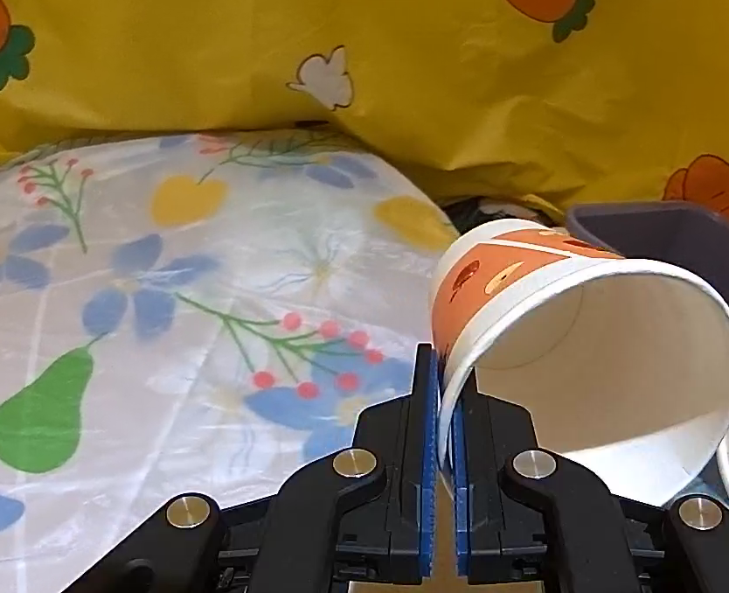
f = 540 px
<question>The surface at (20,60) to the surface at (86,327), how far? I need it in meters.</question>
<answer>0.267 meters</answer>
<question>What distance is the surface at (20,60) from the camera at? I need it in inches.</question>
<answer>14.4 inches</answer>
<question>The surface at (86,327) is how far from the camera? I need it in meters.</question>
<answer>0.295 meters</answer>
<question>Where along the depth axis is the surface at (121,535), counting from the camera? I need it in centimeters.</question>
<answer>20.4 centimeters</answer>
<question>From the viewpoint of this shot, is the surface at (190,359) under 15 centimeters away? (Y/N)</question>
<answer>N</answer>
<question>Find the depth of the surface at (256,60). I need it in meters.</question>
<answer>0.375 meters</answer>
